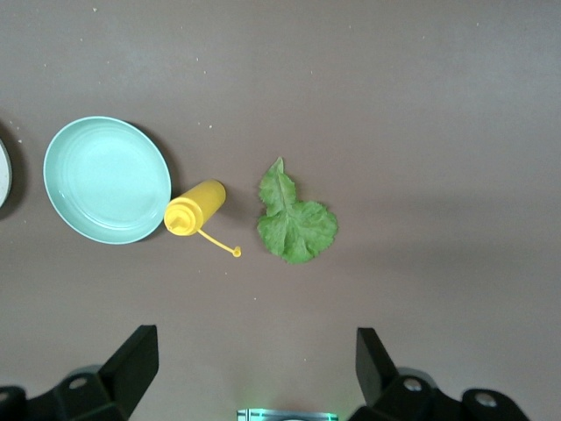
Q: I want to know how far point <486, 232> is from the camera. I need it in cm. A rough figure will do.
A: 54 cm.
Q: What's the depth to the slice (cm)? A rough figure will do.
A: Slice not found.
